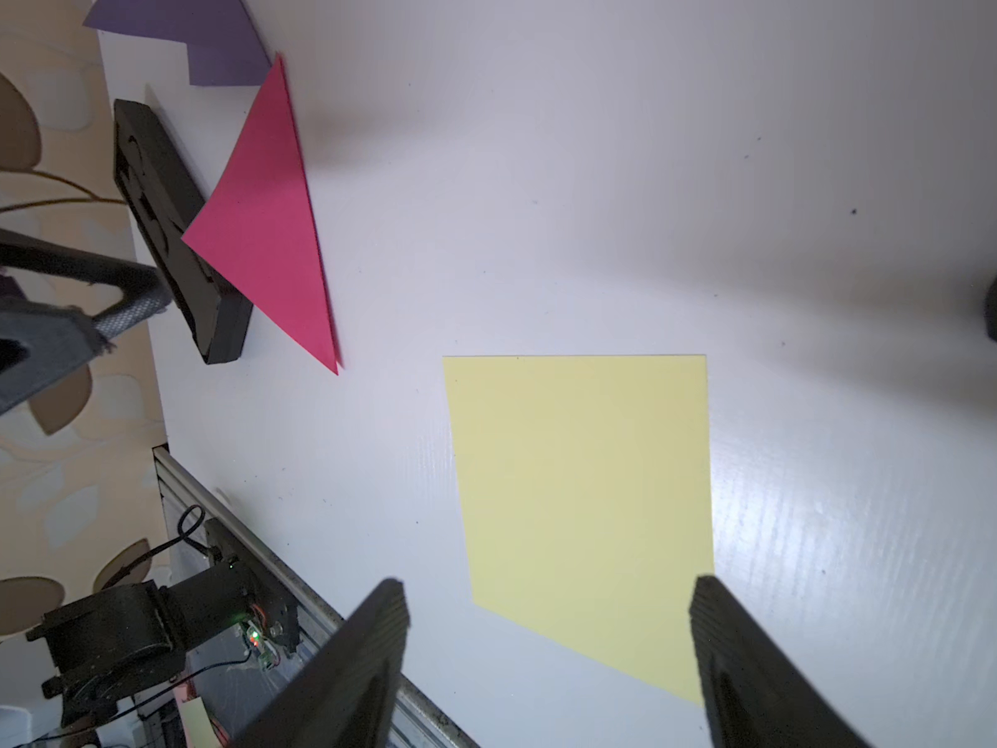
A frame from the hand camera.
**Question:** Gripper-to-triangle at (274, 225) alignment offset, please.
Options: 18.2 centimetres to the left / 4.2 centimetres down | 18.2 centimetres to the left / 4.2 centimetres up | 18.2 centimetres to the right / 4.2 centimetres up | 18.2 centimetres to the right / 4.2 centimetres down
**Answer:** 18.2 centimetres to the left / 4.2 centimetres up

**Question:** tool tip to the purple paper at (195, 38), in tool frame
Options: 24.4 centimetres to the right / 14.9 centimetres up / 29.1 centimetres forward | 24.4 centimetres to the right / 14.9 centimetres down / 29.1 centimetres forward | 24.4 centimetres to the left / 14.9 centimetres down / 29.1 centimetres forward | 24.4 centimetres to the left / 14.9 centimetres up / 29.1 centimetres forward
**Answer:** 24.4 centimetres to the left / 14.9 centimetres up / 29.1 centimetres forward

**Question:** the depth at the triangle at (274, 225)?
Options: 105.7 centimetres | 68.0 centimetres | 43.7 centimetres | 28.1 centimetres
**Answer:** 28.1 centimetres

